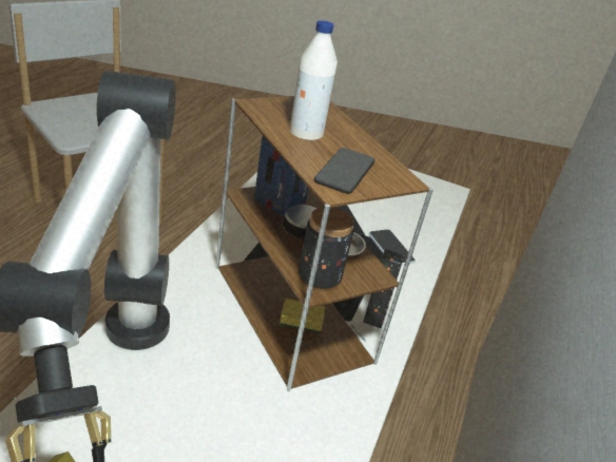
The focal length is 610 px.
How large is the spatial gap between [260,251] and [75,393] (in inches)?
30.59

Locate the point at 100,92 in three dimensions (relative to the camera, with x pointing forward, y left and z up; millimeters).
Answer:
(929, 318, 213)

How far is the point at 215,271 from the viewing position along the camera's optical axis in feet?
4.789

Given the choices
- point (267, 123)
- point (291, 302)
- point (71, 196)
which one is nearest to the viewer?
point (71, 196)

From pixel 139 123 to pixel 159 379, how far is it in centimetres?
51.0

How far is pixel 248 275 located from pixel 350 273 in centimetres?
36.2

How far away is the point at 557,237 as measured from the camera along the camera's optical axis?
4.916ft

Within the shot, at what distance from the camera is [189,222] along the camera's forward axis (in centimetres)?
272.0

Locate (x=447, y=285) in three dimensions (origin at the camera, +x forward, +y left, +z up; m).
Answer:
(2.645, -0.606, -0.235)

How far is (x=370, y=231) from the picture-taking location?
168.9 centimetres

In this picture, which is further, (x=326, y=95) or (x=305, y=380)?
(x=305, y=380)

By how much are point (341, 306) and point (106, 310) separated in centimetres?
112.4

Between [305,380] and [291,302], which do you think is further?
[291,302]

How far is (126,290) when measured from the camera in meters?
1.149

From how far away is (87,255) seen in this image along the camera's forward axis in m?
0.873

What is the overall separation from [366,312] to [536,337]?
36.6cm

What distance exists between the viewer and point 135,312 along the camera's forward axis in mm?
1197

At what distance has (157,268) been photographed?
45.57 inches

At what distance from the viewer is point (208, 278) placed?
1.434 m

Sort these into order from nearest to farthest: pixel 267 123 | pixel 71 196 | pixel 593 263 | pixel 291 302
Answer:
pixel 71 196 → pixel 593 263 → pixel 267 123 → pixel 291 302

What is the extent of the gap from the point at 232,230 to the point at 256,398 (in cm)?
54.6

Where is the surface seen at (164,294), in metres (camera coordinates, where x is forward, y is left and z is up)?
(1.202, 0.284, -0.126)
